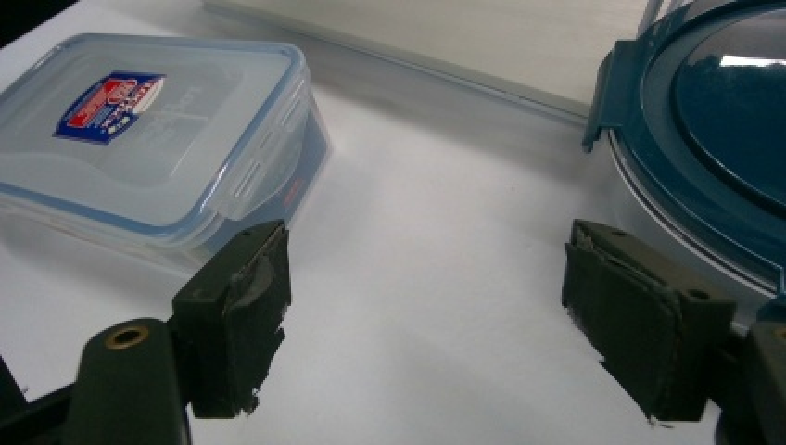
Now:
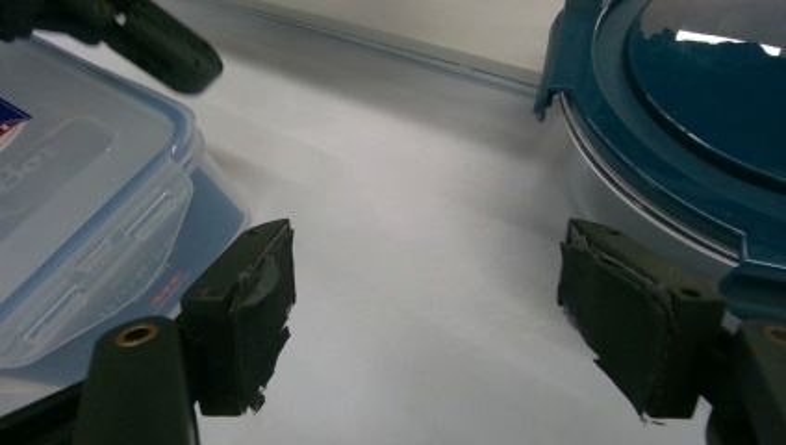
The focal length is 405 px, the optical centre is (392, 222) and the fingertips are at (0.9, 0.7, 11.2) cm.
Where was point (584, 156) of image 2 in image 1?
[628, 185]
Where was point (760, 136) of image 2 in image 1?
out of view
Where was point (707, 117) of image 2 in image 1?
[748, 159]
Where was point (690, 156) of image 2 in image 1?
[730, 193]
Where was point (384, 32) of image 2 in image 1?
[442, 61]
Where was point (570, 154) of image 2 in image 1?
[613, 183]
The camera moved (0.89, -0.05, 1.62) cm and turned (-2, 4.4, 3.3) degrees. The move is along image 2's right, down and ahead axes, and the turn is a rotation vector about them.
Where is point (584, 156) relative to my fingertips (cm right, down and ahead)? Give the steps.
In image 1: (628, 185)
Lens distortion: small
With the camera's turn undone = (628, 185) rotated by (2, -4.4, -3.3) degrees = (586, 160)
Disparity in y = 160 - 156 = 4 px, too small to triangulate
Depth by eye ~ 13.2 cm
Right of the camera = (x - centre x) * depth / focal length = (584 - 392) * 13.2 / 405 = 6.3 cm
Down from the camera = (y - centre y) * depth / focal length = (156 - 222) * 13.2 / 405 = -2.2 cm
From the fingertips = (right, down, depth) - fingertips = (6.3, -2.2, 13.2) - (0.9, 0.7, 11.2) = (5.4, -2.9, 2.0) cm
Between the fingers? no
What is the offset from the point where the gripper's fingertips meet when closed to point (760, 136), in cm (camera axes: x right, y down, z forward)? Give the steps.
In image 1: out of view, so can't triangulate
Depth by eye ~ 11.3 cm
Right of the camera = (x - centre x) * depth / focal length = (760 - 392) * 11.3 / 405 = 10.3 cm
Down from the camera = (y - centre y) * depth / focal length = (136 - 222) * 11.3 / 405 = -2.4 cm
From the fingertips = (right, down, depth) - fingertips = (10.3, -2.4, 11.3) - (0.9, 0.7, 11.2) = (9.4, -3.1, 0.1) cm
Between the fingers? no
